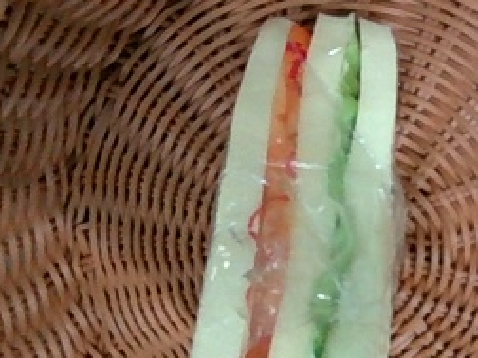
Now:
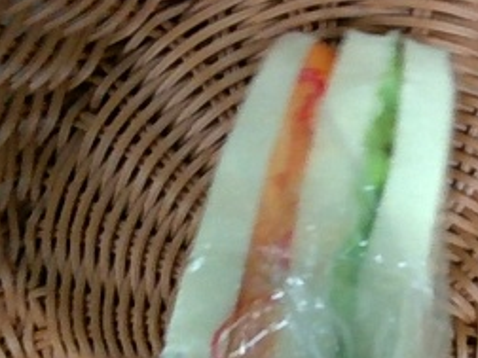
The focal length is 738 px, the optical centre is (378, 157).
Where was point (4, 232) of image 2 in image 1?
[57, 179]
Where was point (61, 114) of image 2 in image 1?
[97, 87]
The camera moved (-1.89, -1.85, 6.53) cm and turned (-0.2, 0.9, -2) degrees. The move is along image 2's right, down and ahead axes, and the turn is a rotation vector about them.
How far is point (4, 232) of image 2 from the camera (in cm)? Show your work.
Same point in image 1: (57, 179)
Lens distortion: small
With the camera's turn undone = (57, 179) rotated by (0.2, -0.9, 2) degrees = (43, 165)
Disparity in y = 165 − 232 = -67 px
Pixels from centre = 165 − 157 = 8 px
Depth = (focal length × move down − pixels from centre × move ahead) ÷ disparity = (738 × (-1.85) − 8 × 6.53) ÷ (-67) = (-1365.3 − 52.24) ÷ (-67) = -1417.54 ÷ (-67) = 21.2 cm
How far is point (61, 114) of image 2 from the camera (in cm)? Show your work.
Same point in image 1: (97, 87)
Lens distortion: small
With the camera's turn undone = (97, 87) rotated by (0.2, -0.9, 2) degrees = (86, 74)
Disparity in y = 74 − 114 = -40 px
Pixels from centre = 74 − 157 = -83 px
Depth = (focal length × move down − pixels from centre × move ahead) ÷ disparity = (738 × (-1.85) − (-83) × 6.53) ÷ (-40) = (-1365.3 − (-541.99)) ÷ (-40) = -823.31 ÷ (-40) = 20.6 cm
